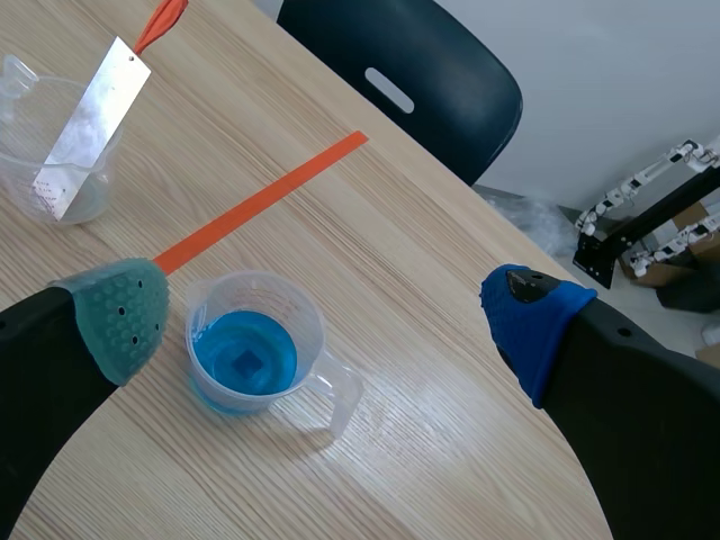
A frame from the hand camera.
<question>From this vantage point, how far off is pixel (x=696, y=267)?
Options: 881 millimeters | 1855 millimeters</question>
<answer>1855 millimeters</answer>
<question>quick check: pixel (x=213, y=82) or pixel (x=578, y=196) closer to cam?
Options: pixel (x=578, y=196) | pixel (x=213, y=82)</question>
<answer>pixel (x=213, y=82)</answer>
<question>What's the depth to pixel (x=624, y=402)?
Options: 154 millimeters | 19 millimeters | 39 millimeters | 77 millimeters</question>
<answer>77 millimeters</answer>
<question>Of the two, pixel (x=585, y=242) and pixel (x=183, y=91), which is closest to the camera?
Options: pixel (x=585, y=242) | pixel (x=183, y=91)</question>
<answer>pixel (x=183, y=91)</answer>
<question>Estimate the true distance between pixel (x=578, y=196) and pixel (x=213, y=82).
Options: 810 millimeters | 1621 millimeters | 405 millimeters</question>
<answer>1621 millimeters</answer>
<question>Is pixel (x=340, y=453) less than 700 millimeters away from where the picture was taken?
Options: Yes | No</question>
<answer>Yes</answer>
